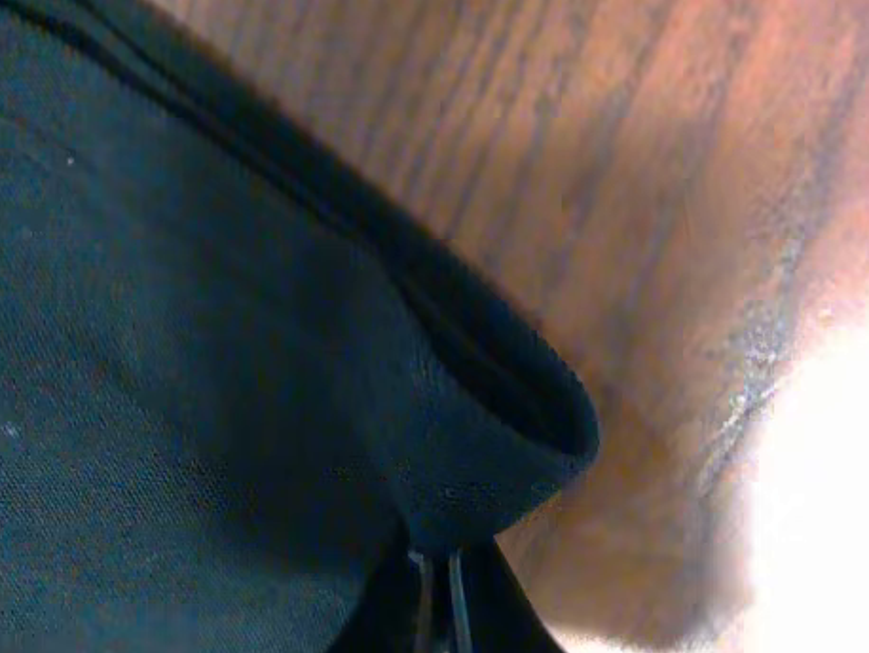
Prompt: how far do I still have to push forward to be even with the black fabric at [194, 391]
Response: 0.6 inches

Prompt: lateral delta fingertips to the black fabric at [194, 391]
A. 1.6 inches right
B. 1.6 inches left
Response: B

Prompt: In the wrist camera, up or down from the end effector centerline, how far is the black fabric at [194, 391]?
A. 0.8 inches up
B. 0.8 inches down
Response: A

